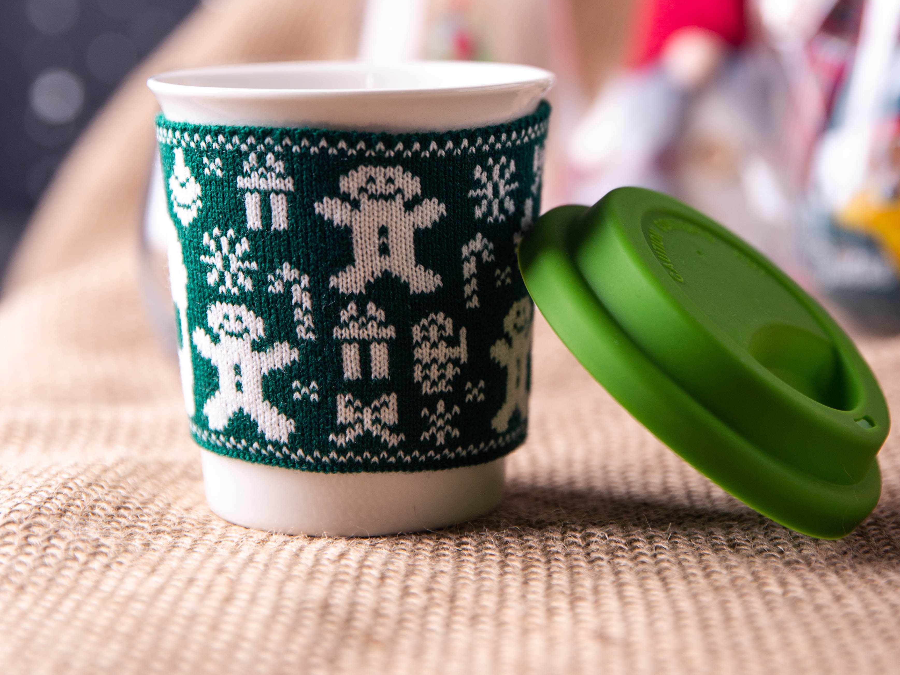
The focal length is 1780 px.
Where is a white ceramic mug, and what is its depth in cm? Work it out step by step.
Position in the image: (351, 114)
Endpoints: (347, 531), (355, 62)
Size in the image = √((355 - 347)² + (531 - 62)²) = 469 px
Real size ≈ 10.1 cm
Depth = focal length · real size / size in the image = 1780 · 10.1 / 469 = 38.3 cm
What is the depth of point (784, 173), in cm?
62.8
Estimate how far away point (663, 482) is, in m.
0.429
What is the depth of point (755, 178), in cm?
63.2
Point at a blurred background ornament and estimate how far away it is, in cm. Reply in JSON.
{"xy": [696, 46], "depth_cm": 63.2}
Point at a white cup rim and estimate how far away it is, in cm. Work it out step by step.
Position in the image: (347, 81)
Endpoints: (147, 81), (553, 78)
Size in the image = √((553 - 147)² + (81 - 78)²) = 406 px
Real size ≈ 9.4 cm
Depth = focal length · real size / size in the image = 1780 · 9.4 / 406 = 41.2 cm
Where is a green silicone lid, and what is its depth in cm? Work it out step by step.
Position in the image: (715, 354)
Endpoints: (551, 211), (876, 501)
Size in the image = √((876 - 551)² + (501 - 211)²) = 436 px
Real size ≈ 8.8 cm
Depth = focal length · real size / size in the image = 1780 · 8.8 / 436 = 35.9 cm
